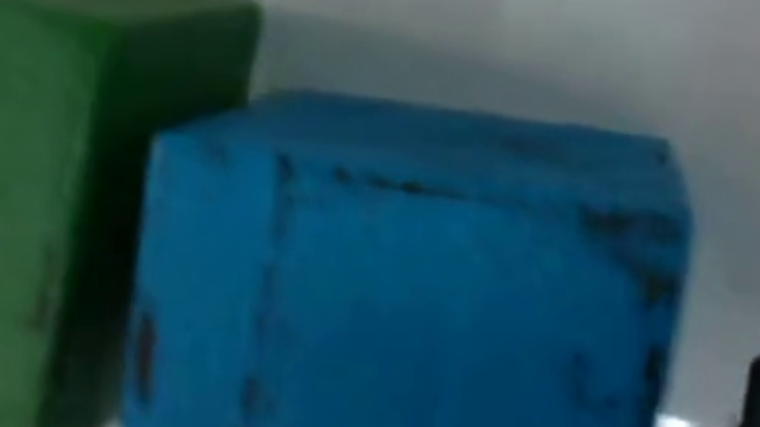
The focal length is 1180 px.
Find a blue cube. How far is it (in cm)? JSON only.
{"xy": [406, 316], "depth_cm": 10.5}
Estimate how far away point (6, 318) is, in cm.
11.4
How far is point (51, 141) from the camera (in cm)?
11.1
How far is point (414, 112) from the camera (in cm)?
14.4
